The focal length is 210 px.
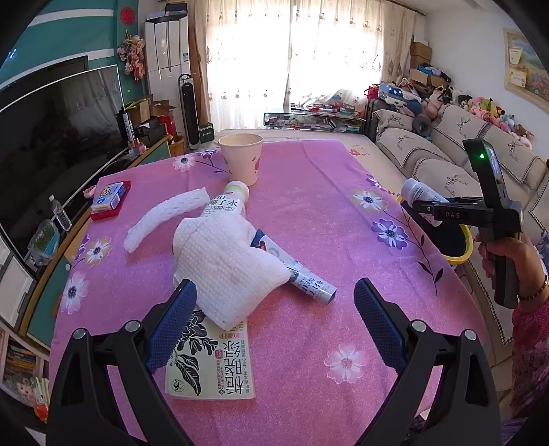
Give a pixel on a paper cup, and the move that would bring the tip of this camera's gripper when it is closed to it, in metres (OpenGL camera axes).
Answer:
(240, 158), offset (-0.052, 0.146, -0.202)

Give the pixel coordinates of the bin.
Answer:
(463, 249)

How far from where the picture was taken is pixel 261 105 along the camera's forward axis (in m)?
2.444

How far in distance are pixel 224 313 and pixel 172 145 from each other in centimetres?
221.2

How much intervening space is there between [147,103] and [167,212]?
6.403 ft

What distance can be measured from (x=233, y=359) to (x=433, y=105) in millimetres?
2734

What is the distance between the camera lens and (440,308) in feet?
0.624

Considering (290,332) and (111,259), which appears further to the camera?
(111,259)

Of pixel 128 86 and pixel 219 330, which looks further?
pixel 128 86

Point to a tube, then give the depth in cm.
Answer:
(301, 278), 20.3 cm

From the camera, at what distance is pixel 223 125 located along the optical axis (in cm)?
256.3

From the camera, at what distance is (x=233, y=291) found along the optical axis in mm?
166

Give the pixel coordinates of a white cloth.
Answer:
(226, 264)

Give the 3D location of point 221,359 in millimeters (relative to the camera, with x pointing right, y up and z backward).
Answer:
(-41, -107, -142)

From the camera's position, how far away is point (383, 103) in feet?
6.037

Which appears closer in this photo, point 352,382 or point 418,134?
point 352,382

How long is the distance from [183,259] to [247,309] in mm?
75

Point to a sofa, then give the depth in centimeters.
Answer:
(445, 165), 109.9 centimeters

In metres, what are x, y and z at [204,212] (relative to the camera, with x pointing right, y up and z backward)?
(-0.082, 0.017, -0.243)

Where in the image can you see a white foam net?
[161,216]

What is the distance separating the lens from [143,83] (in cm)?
162.7

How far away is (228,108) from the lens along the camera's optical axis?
2.428 m

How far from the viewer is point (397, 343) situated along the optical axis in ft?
0.197
